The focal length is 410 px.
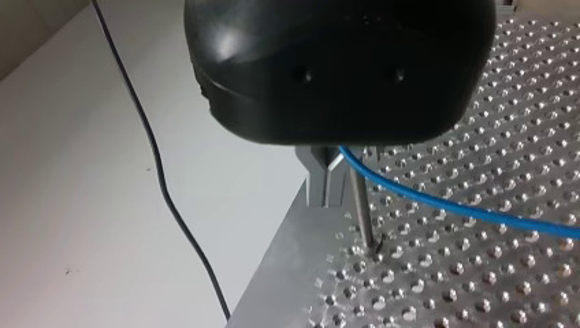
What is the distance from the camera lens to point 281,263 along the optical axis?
1.017 feet

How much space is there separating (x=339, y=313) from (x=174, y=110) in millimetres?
1401

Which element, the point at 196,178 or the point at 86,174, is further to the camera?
the point at 86,174

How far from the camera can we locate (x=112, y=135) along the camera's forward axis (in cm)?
156.8

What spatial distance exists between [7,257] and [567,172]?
1.50 m

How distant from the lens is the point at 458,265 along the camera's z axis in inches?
11.05

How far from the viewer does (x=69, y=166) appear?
1.52 meters

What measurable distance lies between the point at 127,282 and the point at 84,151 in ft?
2.16

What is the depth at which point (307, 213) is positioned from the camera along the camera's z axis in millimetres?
333

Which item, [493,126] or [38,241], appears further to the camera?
[38,241]

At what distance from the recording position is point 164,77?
170.4cm

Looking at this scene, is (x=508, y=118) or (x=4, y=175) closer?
(x=508, y=118)

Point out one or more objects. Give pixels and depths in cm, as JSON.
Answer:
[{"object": "post", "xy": [360, 208], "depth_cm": 26.5}]

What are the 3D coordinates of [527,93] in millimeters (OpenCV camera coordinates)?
(202, -72, 362)

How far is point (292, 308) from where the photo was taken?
286mm

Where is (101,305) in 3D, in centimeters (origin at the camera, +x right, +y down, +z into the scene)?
(-50.7, 33.9, 109.9)

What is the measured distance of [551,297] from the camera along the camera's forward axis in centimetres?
25.5

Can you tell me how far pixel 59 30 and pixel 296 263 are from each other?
2487mm
